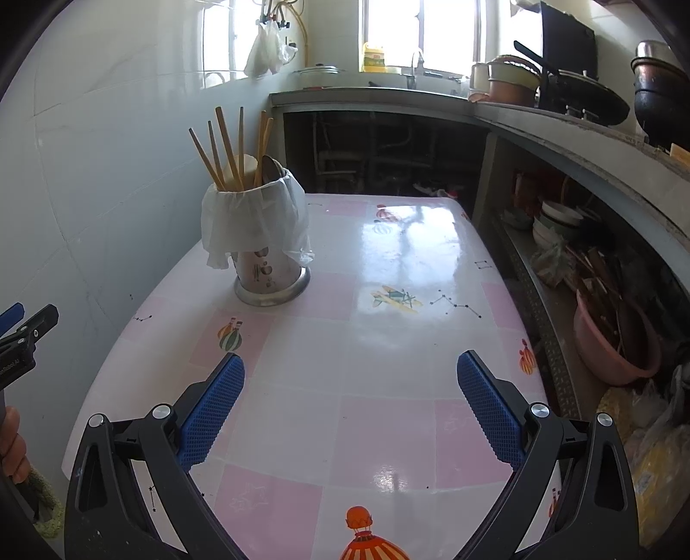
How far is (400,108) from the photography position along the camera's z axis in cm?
97.8

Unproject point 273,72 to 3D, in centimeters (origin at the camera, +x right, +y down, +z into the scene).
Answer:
(-35.1, -94.0, 86.4)

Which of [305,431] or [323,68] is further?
[323,68]

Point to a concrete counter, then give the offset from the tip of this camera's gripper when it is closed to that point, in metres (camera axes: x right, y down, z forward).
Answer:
(539, 121), offset (0.400, -0.385, 0.251)

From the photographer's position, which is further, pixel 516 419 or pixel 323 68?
pixel 323 68

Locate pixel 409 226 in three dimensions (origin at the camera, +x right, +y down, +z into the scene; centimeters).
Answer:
(11.9, -11.9, 53.3)

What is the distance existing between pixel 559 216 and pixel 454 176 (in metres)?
0.93

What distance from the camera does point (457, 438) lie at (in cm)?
21.3

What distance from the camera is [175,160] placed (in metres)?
0.59

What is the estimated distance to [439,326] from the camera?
327mm

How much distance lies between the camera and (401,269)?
0.42 meters

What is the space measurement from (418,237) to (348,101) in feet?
2.91

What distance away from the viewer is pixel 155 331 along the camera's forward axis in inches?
12.09

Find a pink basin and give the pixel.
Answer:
(613, 345)

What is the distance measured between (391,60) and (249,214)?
1.69 meters

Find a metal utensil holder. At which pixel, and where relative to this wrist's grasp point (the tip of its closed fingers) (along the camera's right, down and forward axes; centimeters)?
(270, 276), offset (-11.0, -4.6, 21.0)

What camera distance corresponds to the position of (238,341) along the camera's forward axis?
30.8cm

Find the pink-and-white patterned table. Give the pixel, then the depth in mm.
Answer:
(380, 345), 308 mm

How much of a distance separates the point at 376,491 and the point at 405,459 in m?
0.04

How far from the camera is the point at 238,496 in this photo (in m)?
0.17

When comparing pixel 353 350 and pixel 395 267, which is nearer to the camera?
pixel 353 350
